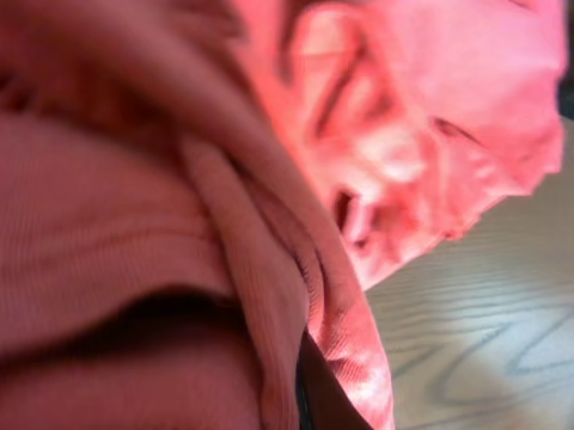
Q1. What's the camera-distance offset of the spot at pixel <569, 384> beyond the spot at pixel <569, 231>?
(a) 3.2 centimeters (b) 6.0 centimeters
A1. (b)

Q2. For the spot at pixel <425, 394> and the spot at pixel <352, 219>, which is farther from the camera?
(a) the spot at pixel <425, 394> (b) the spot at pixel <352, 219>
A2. (a)

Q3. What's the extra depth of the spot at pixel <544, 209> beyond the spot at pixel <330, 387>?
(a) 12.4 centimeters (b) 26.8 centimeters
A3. (b)

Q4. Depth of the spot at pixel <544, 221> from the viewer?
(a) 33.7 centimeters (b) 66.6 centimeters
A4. (a)

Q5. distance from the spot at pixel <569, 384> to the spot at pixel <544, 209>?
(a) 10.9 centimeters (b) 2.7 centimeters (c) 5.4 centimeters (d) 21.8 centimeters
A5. (d)

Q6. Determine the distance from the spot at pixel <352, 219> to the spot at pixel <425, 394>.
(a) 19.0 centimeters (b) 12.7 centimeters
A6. (a)

